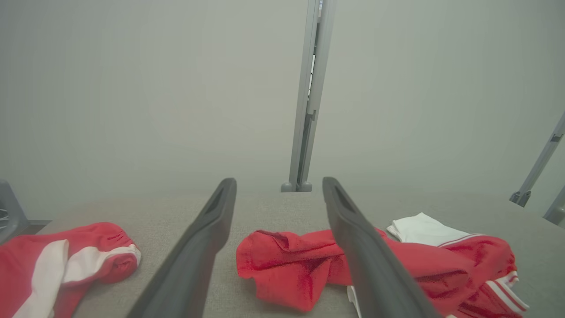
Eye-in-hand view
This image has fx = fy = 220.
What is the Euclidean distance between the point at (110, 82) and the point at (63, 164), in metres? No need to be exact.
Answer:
0.31 meters
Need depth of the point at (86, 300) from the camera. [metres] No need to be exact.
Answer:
0.22 meters
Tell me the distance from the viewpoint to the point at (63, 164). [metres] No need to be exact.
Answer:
0.62 meters
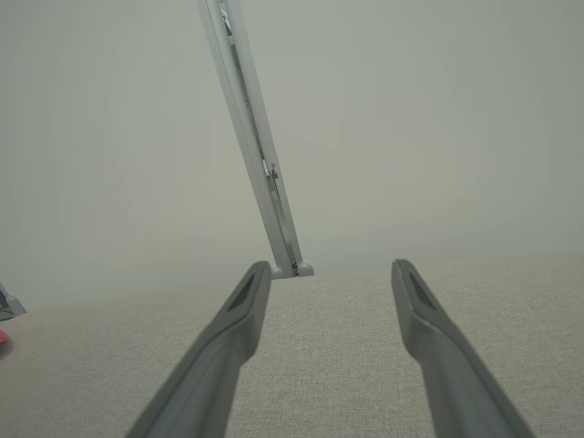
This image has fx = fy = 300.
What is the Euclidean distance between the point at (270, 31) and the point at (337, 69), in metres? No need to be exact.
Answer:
0.15 meters
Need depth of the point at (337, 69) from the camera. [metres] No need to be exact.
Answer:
0.59 meters
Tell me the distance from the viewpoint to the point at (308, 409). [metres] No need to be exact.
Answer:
0.24 meters
